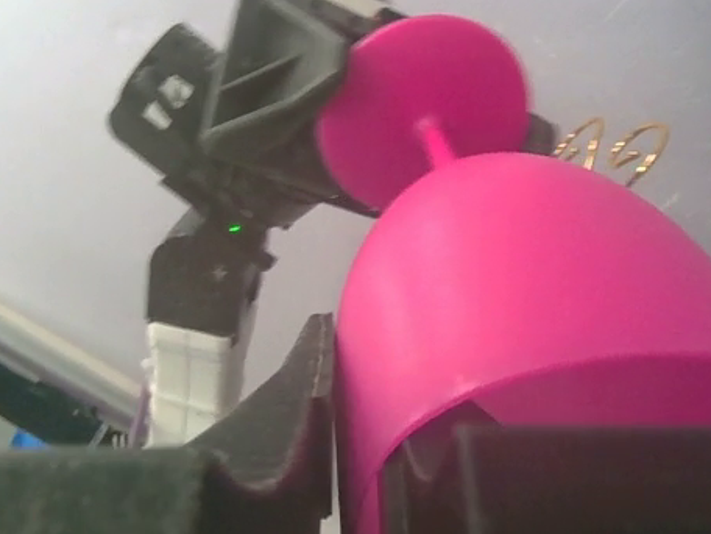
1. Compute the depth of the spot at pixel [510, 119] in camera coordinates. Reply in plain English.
Relative to the camera, the spot at pixel [510, 119] sits at a depth of 21.9cm.
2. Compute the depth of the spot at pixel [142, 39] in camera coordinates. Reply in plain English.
Relative to the camera, the spot at pixel [142, 39] sits at a depth of 69.4cm.
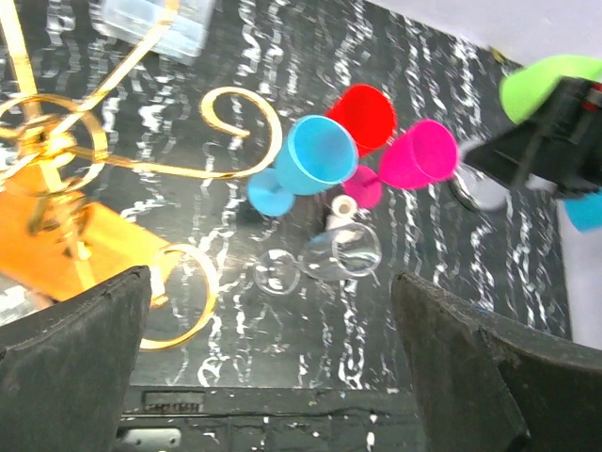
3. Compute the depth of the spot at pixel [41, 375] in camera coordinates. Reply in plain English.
Relative to the camera, the spot at pixel [41, 375] sits at a depth of 7.8cm.
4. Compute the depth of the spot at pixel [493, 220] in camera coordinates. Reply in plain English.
Relative to the camera, the spot at pixel [493, 220] sits at a depth of 80.6cm.
